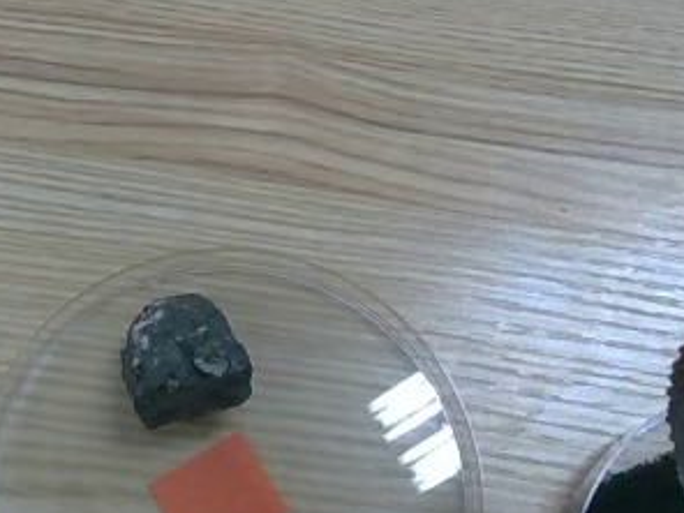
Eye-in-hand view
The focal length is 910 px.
[INFO] the point at (361, 204) distance from viewpoint: 20 cm.
[INFO] far object the point at (456, 472) vs the point at (618, 91): The point at (618, 91).
[INFO] the point at (174, 86) depth: 21 cm.
[INFO] distance from camera to the point at (190, 204): 20 cm.
